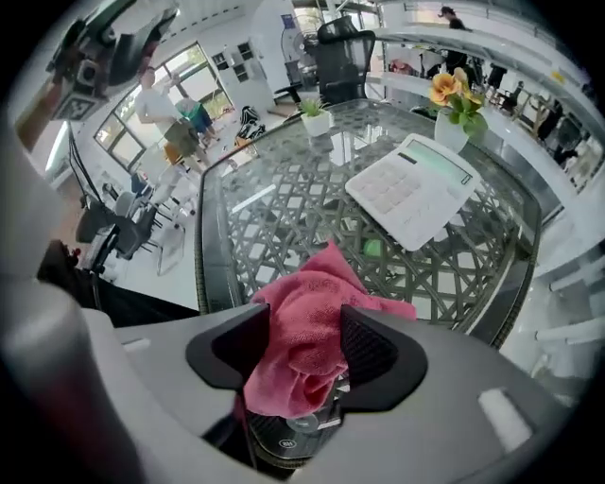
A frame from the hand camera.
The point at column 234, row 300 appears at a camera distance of 0.16 metres.
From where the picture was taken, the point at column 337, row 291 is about 0.10 metres away.
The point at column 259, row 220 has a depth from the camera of 0.22 metres.
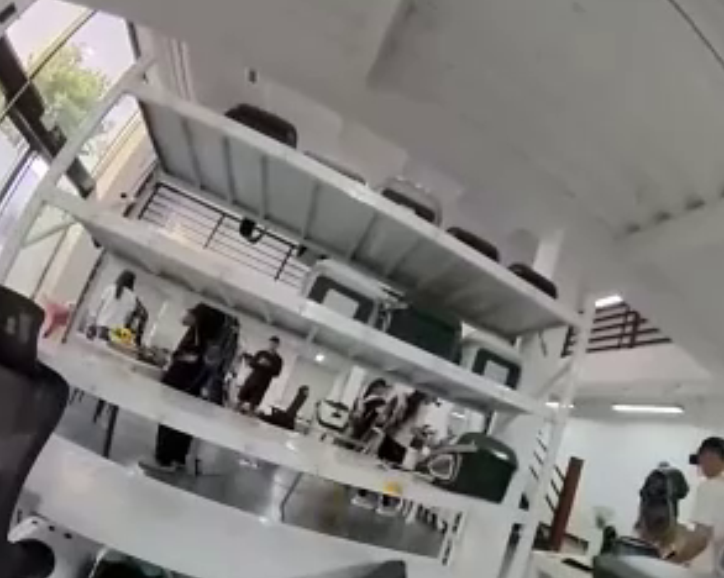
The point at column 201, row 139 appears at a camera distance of 1.39 metres.
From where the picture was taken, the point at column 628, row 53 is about 1.25 metres away.
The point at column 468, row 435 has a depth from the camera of 1.26 metres.
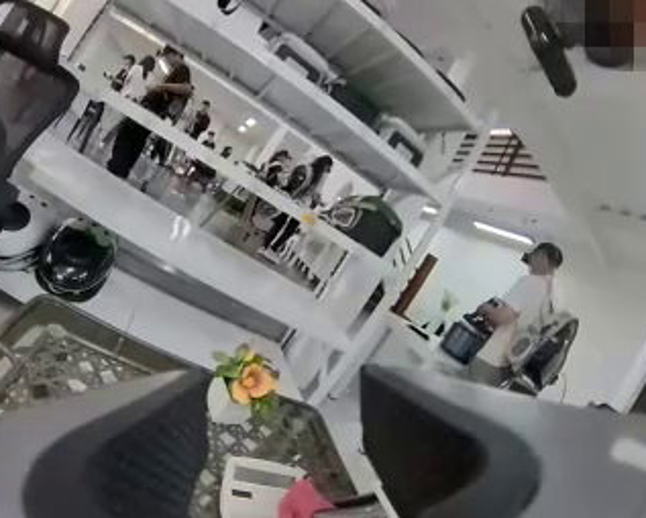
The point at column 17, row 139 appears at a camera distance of 0.60 metres.
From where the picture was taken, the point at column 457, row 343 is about 1.87 metres away.
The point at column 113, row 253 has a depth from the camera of 1.24 metres.
